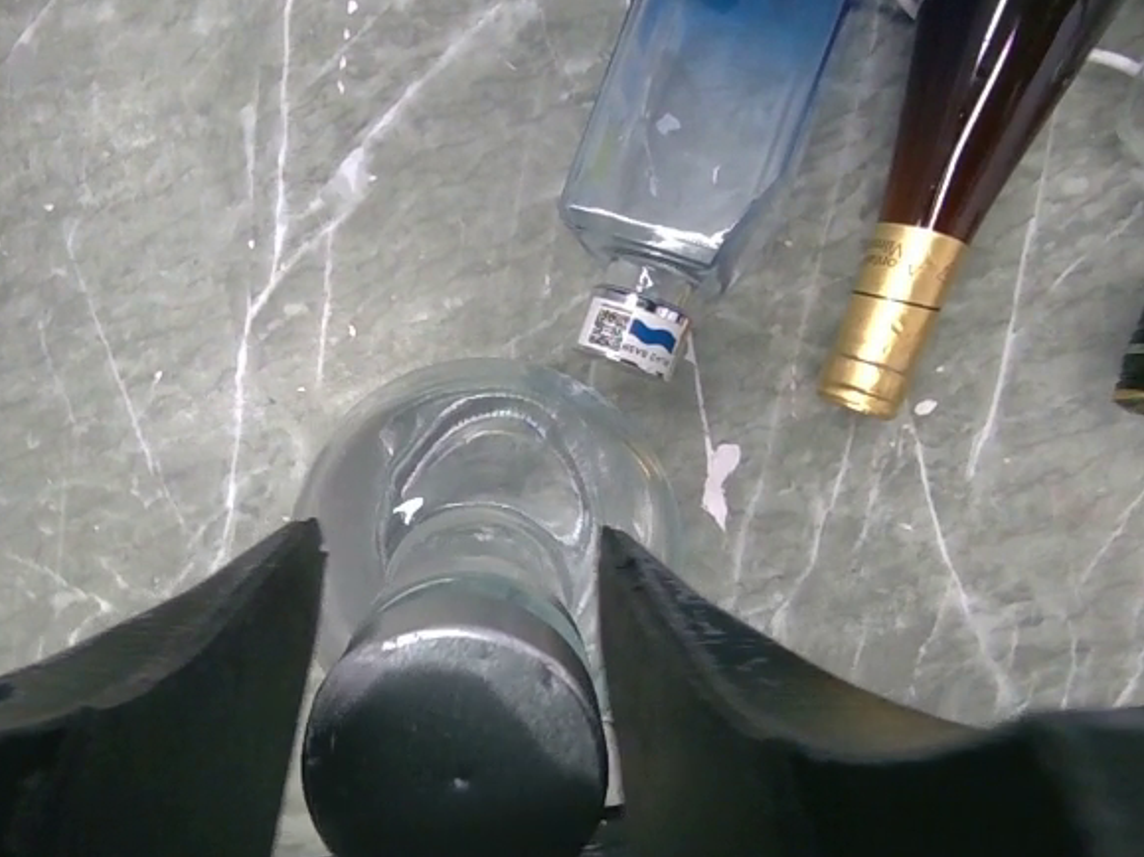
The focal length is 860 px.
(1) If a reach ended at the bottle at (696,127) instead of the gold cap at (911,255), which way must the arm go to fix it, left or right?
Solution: right
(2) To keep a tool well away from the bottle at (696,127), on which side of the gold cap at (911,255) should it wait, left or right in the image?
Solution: right
